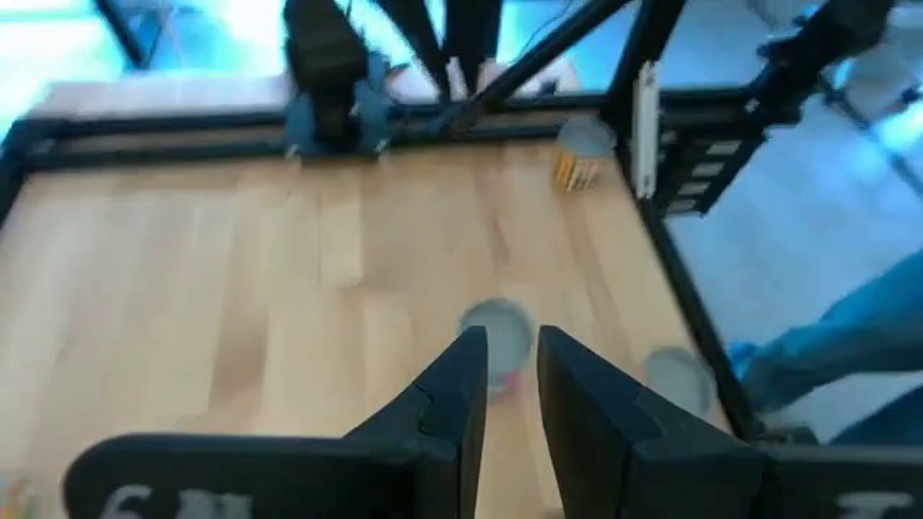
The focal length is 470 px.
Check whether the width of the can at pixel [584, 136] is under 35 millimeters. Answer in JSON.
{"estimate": false}
